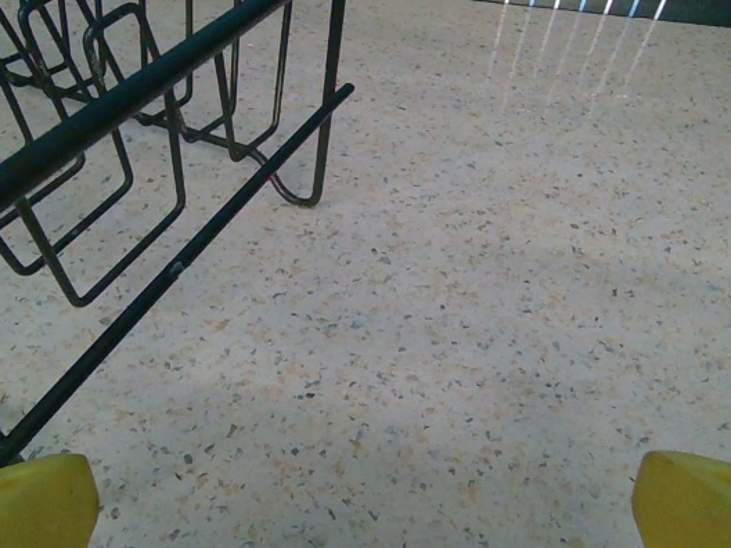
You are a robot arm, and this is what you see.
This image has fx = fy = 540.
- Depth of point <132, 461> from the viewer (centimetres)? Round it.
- 16 cm
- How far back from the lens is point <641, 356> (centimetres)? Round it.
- 20 cm
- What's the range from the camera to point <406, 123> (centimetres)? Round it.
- 29 cm
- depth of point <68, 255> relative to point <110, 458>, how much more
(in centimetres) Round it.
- 5 cm
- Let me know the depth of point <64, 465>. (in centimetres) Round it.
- 8 cm
